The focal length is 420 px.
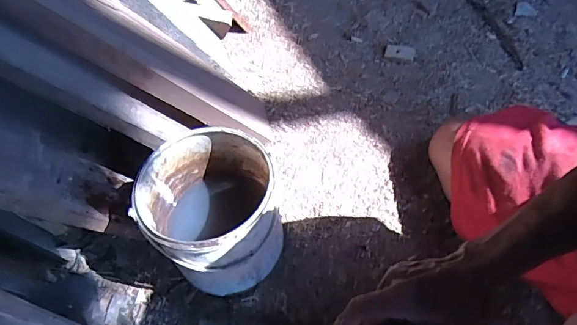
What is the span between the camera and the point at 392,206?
2.349 ft

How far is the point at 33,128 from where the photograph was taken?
1.846 feet

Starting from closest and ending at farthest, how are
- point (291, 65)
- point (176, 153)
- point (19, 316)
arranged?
point (19, 316) < point (176, 153) < point (291, 65)

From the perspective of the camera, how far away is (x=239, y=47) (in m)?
0.891

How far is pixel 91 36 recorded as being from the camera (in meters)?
0.477

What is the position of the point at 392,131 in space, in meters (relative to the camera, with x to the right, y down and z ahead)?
(0.200, -0.061, 0.804)

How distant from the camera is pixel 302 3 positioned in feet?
3.165

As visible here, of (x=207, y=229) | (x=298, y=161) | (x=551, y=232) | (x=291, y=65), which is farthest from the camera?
(x=291, y=65)

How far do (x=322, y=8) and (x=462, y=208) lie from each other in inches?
22.56

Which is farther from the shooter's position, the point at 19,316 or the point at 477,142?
the point at 477,142

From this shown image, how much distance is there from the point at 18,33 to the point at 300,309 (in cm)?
50.7

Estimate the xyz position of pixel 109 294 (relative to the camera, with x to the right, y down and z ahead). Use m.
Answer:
(-0.279, 0.206, 0.650)

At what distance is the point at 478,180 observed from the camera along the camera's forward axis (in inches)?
24.04

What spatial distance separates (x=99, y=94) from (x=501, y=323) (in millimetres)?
655

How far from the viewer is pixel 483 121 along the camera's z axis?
0.657 meters

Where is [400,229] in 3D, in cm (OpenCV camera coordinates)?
(18.8, 11.2, 69.9)

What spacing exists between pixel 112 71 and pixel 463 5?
828 millimetres

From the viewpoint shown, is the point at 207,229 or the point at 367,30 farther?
the point at 367,30

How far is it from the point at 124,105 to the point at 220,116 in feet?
0.486

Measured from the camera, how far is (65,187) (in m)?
0.553

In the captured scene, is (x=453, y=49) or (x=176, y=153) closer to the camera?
(x=176, y=153)

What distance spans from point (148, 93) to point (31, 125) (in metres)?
0.161

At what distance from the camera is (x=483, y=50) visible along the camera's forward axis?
912mm
